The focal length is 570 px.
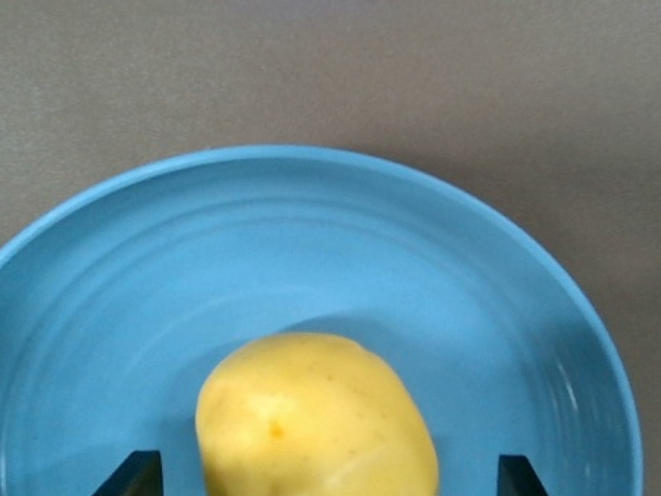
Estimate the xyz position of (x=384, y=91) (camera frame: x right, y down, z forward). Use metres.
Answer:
(0.015, -0.043, 0.157)

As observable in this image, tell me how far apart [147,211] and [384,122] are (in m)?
0.07

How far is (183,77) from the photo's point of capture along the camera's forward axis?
15.8 cm

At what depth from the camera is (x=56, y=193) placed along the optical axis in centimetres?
16.3

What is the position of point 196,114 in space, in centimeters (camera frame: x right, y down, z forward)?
(-3.6, -3.7, 15.9)

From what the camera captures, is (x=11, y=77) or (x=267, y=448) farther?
(x=11, y=77)

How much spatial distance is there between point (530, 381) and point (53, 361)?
136 millimetres

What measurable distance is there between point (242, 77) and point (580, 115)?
9.5 centimetres

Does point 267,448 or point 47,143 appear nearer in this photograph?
point 267,448

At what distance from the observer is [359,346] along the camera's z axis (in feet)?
0.50

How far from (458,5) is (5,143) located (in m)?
0.13

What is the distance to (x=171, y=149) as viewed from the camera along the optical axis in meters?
0.16

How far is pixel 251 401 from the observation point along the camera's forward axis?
0.451 ft

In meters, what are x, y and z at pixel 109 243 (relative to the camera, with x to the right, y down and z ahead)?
(-0.058, -0.001, 0.154)

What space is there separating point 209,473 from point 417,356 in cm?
6.5

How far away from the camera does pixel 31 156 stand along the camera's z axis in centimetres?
16.1

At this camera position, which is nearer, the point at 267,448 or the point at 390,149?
the point at 267,448

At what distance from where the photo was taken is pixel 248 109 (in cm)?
15.9

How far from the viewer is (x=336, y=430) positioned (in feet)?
0.44

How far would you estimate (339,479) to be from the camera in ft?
0.44

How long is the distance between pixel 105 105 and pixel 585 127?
0.13 meters
